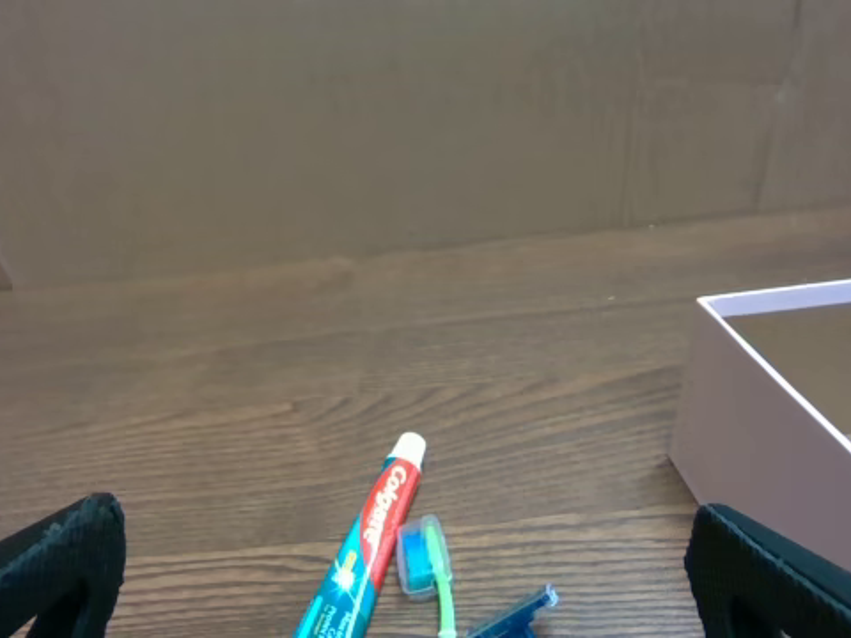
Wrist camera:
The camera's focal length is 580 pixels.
Aiming the tool tip at the tube without moving forward requires 1 inch to the left and 6 inches down.
Measured along the approach axis, the fingertips are short of the tube by 4 inches.
